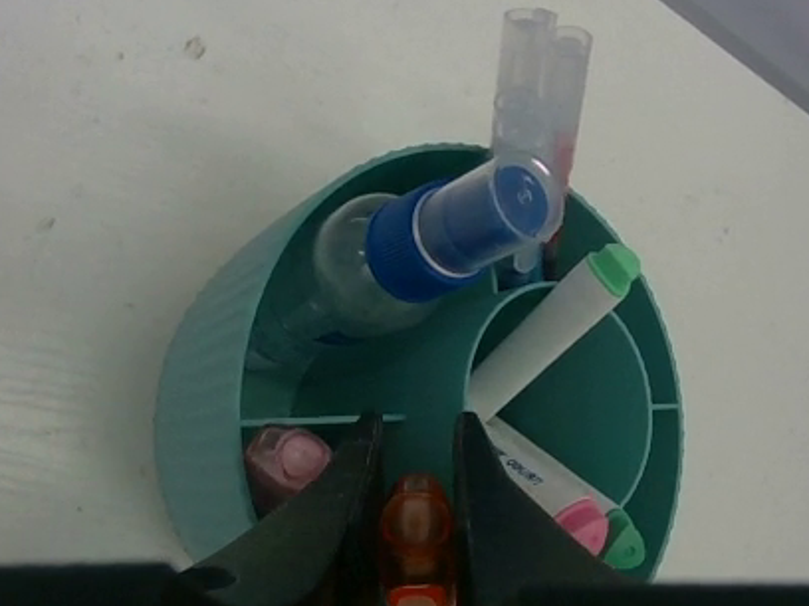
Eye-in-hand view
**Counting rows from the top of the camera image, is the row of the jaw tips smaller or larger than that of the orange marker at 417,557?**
Smaller.

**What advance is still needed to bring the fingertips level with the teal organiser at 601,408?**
0.05 m.

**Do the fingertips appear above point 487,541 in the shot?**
Yes.

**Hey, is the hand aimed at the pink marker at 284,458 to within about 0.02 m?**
No.

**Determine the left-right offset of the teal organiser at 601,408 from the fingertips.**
0.05 m right.

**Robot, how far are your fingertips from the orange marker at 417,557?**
0.03 m.

